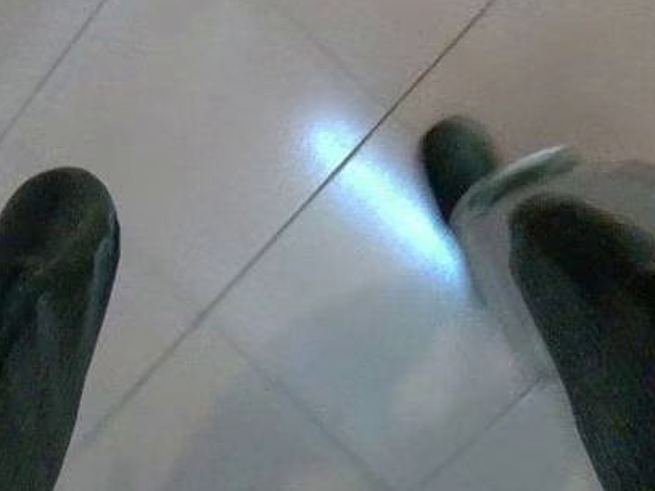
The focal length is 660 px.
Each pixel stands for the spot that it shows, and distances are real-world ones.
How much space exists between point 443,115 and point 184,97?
0.847 ft

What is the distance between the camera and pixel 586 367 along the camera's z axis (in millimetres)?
88

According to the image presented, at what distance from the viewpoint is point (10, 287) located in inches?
2.68

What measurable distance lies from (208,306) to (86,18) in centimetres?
32.6

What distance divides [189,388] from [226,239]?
0.175 m

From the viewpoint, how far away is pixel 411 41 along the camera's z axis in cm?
60.5

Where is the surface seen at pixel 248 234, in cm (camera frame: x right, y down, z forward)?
(-8.2, -1.2, 66.9)

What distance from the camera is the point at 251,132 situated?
645mm

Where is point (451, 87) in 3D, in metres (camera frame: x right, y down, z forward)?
(0.117, -0.149, 0.611)

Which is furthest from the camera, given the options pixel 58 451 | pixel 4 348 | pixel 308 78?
pixel 308 78

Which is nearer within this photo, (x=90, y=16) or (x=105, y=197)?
(x=105, y=197)

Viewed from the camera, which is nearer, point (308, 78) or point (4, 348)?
point (4, 348)

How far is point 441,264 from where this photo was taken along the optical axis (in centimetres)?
64.4

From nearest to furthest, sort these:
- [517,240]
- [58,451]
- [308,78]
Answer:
1. [58,451]
2. [517,240]
3. [308,78]

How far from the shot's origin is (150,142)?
0.660m

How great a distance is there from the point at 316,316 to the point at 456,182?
7.83 inches

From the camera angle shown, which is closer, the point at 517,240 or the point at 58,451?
the point at 58,451

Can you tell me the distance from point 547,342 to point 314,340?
59.2 centimetres

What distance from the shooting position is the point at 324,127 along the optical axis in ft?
2.084

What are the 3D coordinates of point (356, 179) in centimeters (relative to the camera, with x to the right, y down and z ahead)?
(2.8, -6.5, 64.0)

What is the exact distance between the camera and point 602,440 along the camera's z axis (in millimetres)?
85

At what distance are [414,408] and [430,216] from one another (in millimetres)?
200

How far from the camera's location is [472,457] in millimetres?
687
